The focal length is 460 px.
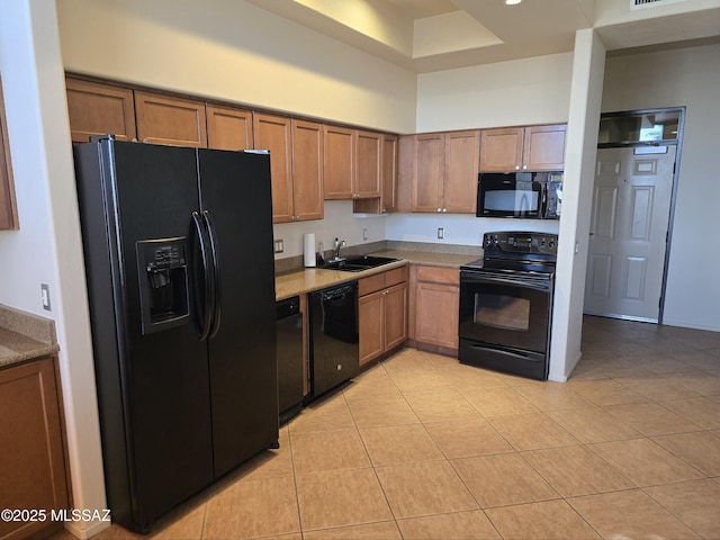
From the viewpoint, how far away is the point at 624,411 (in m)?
3.27

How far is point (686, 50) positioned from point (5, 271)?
245 inches

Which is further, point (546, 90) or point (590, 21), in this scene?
point (546, 90)

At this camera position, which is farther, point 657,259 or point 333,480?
point 657,259

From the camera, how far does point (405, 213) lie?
488 centimetres

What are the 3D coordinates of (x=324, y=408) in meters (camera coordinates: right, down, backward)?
(-0.26, 1.01, -3.30)

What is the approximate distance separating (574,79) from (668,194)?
2.58 meters

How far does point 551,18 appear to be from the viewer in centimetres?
307

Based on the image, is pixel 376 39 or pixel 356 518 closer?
pixel 356 518

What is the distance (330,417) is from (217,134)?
2009 millimetres

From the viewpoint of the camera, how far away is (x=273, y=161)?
318 centimetres

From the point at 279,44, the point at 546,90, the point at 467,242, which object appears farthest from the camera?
the point at 467,242

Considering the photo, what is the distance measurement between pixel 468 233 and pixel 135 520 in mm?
3724

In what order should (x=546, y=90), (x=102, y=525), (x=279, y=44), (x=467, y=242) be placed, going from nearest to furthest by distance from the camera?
(x=102, y=525) → (x=279, y=44) → (x=546, y=90) → (x=467, y=242)

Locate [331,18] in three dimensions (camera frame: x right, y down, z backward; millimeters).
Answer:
(-197, -1722, -3123)

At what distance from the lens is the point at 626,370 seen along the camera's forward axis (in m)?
3.99

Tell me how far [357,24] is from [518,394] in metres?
3.06

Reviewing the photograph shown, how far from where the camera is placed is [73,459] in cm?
206

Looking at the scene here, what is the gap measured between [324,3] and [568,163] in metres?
2.11

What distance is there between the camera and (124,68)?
2.24 meters

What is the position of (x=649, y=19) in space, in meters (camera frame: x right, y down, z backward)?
(1.89, -1.64, -2.98)

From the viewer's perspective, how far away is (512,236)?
4250 mm

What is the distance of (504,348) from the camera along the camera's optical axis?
12.7 feet
